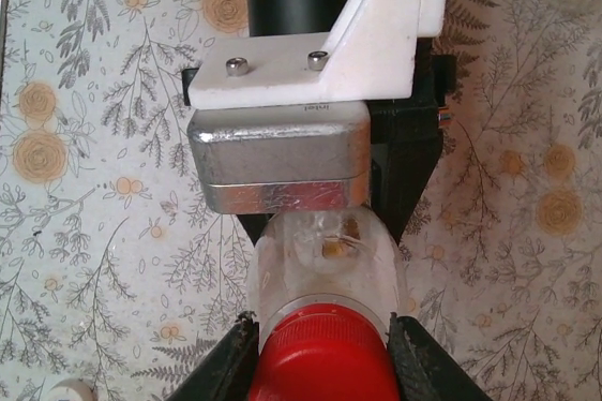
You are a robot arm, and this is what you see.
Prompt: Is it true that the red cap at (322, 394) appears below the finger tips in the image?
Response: Yes.

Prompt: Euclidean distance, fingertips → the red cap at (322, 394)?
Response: 0.7 inches.

